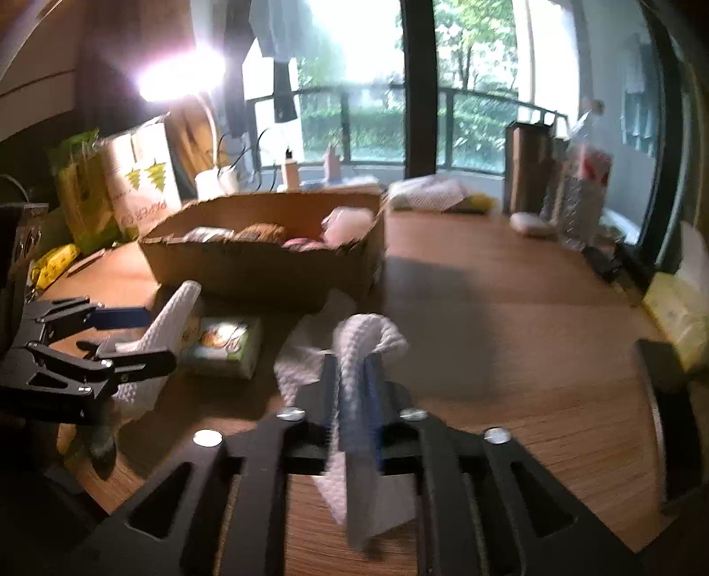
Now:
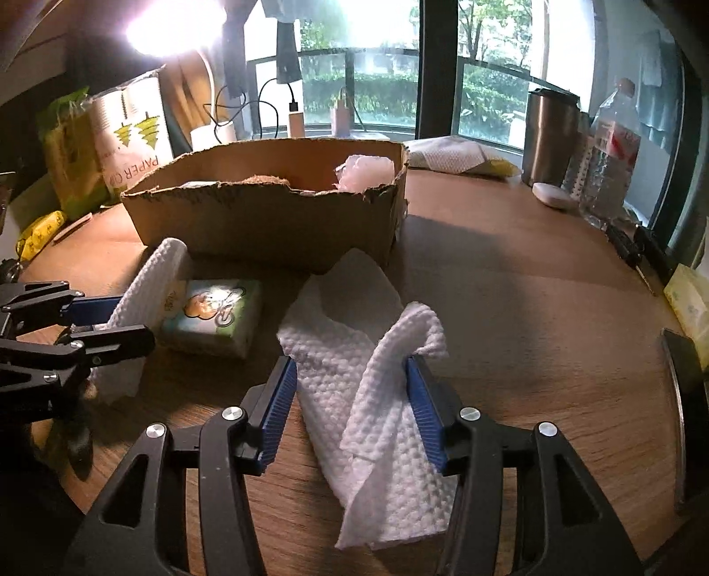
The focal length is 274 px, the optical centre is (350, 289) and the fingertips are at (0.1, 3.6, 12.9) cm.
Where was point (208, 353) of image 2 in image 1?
[219, 375]
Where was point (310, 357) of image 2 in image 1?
[296, 379]
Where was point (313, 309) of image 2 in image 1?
[303, 340]
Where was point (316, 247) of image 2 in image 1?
[306, 289]
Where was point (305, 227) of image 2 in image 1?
[295, 275]
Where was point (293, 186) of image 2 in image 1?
[287, 236]
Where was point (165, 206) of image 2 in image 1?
[178, 253]
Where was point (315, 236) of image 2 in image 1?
[304, 282]
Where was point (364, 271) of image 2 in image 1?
[345, 309]
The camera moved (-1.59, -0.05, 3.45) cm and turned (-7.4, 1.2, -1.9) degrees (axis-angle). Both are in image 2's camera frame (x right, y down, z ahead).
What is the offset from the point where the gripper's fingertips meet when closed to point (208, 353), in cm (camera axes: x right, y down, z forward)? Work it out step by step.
Match in image 1: (219, 375)
Lens distortion: too large to triangulate
Depth ~ 13.1 cm
Right of the camera ~ -7.7 cm
Down from the camera ~ 3.4 cm
Offset = (right, down, depth) - fingertips = (-7.7, 3.4, 13.1) - (0.1, 3.6, 12.9) = (-7.8, -0.2, 0.2) cm
Is that point where the fingertips would close? no
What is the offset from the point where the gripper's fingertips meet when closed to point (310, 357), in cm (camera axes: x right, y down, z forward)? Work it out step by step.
Match in image 1: (296, 379)
Lens distortion: too large to triangulate
Depth ~ 13.0 cm
Right of the camera = (x - centre x) * depth / focal length = (310 - 350) * 13.0 / 274 = -1.9 cm
Down from the camera = (y - centre y) * depth / focal length = (357 - 289) * 13.0 / 274 = 3.2 cm
Offset = (right, down, depth) - fingertips = (-1.9, 3.2, 13.0) - (0.1, 3.6, 12.9) = (-2.0, -0.4, 0.1) cm
Is that point where the fingertips would close? maybe
